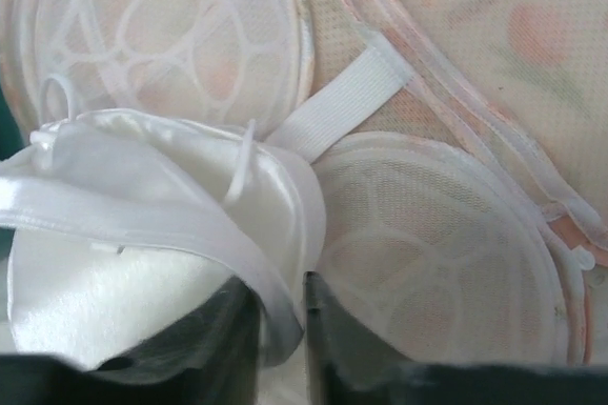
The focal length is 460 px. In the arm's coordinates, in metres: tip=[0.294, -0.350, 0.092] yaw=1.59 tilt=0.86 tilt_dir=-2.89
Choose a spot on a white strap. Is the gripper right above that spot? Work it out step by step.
White strap: pixel (380, 73)
Spot straight below the gripper: (279, 280)
Error right in the picture ≈ 0.027 m
Error up in the picture ≈ 0.080 m
Picture right, in the arm's axes = (cos(yaw), sin(yaw)) = (cos(1.59), sin(1.59)) = (-0.019, 1.000)
Picture up, in the arm's axes = (-sin(yaw), cos(yaw)) = (-1.000, -0.019)
Move = error right × picture right + error up × picture up = 0.027 × (-0.019, 1.000) + 0.080 × (-1.000, -0.019) = (-0.081, 0.025) m
Target = tip + move = (0.294, -0.350) + (-0.081, 0.025) = (0.213, -0.325) m
Distance to move = √((-0.081)² + 0.025²) = 0.085 m
Lined up (within 0.02 m)? 0.085 ≥ 0.02, so no
